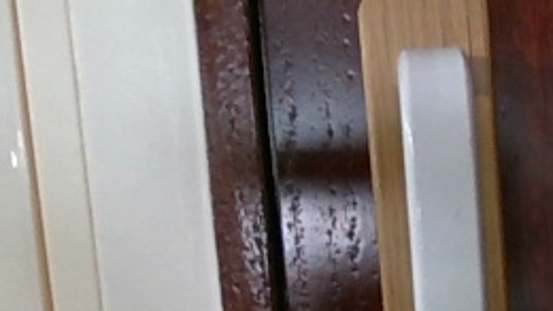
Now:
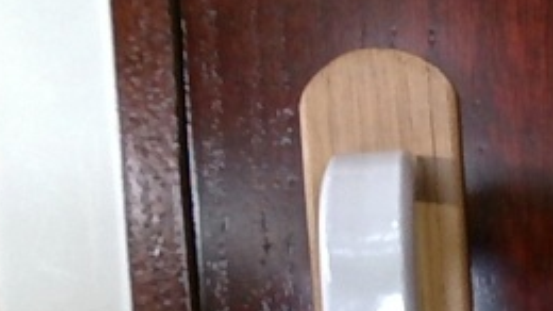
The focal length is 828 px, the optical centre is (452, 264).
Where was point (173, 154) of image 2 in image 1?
[244, 51]
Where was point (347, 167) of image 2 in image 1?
[420, 54]
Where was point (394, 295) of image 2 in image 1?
[463, 153]
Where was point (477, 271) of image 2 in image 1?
[505, 150]
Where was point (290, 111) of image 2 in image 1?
[348, 16]
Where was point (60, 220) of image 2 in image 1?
[144, 109]
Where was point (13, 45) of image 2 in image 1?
out of view
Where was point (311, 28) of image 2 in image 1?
out of view
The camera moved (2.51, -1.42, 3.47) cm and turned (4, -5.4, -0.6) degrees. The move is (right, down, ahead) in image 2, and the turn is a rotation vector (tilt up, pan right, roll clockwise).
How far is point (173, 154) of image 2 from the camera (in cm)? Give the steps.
Match in image 1: (244, 51)
Lens distortion: small
Without the rotation = (244, 51) rotated by (-4, 5.4, 0.6) degrees = (330, 113)
Disparity in x = 330 - 173 = 157 px
Pixels from centre = 330 - 452 = -122 px
Depth = (focal length · move right - pixels from centre · move ahead) / disparity = (828 · 2.51 - (-122) · 3.47) / 157 = (2078.28 - (-423.34)) / 157 = 2501.62 / 157 = 15.9 cm
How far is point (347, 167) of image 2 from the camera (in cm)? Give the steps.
Match in image 1: (420, 54)
Lens distortion: small
Without the rotation = (420, 54) rotated by (-4, 5.4, 0.6) degrees = (500, 115)
Disparity in x = 500 - 347 = 153 px
Pixels from centre = 500 - 452 = 48 px
Depth = (focal length · move right - pixels from centre · move ahead) / disparity = (828 · 2.51 - 48 · 3.47) / 153 = (2078.28 - 166.56) / 153 = 1911.72 / 153 = 12.5 cm
